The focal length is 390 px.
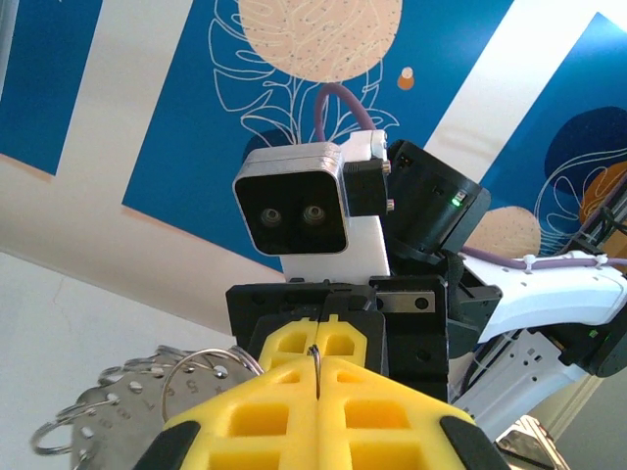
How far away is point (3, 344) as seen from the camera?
48.6 cm

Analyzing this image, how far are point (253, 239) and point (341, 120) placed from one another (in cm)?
50.4

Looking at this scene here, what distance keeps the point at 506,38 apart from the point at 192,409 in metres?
0.70

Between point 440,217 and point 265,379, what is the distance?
6.89 inches

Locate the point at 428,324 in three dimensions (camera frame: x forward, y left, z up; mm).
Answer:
(176, -52, -41)

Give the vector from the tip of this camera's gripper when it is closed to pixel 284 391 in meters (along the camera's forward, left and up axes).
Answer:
(-0.020, 0.007, 0.005)

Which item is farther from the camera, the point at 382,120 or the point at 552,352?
the point at 382,120

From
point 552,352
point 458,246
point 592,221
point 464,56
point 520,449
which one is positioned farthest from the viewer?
point 520,449

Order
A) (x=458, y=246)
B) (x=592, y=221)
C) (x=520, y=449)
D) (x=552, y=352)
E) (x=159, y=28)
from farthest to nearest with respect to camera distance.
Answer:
(x=520, y=449)
(x=592, y=221)
(x=159, y=28)
(x=552, y=352)
(x=458, y=246)

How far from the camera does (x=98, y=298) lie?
2.064 ft

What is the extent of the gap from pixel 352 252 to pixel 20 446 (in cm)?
45.1

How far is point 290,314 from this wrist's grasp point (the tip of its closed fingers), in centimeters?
6.8

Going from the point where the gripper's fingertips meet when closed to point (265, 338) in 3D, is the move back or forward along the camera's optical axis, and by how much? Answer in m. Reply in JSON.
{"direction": "forward", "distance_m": 0.057}

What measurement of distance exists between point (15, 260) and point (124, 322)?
0.20m

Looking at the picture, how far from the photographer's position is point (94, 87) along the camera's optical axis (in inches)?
23.06

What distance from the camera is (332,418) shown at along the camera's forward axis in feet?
0.21

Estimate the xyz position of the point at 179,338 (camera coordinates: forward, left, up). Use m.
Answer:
(0.638, 0.223, -0.173)

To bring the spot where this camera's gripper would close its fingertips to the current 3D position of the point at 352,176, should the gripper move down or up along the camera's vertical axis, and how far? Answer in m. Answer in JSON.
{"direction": "up", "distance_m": 0.057}

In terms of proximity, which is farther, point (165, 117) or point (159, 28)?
point (165, 117)

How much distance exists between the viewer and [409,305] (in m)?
0.18

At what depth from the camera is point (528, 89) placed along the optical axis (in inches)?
24.51

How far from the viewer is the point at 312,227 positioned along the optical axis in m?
0.16

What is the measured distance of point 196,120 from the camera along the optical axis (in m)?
0.61

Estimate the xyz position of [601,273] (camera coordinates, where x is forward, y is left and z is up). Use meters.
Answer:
(0.369, -0.278, -0.038)

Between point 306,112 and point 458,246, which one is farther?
point 306,112

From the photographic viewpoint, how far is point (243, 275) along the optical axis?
730 mm

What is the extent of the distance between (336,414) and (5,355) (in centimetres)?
57.8
